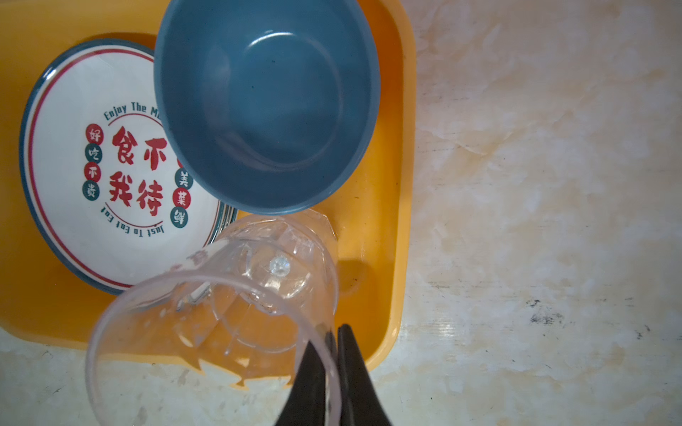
[INFO] claw alignment to the blue bowl @ 265,110: Left 4.1cm / up 6.8cm
[INFO] the blue bowl @ 265,110 ahead of fingertips along the gripper's pointing direction: 10.5cm
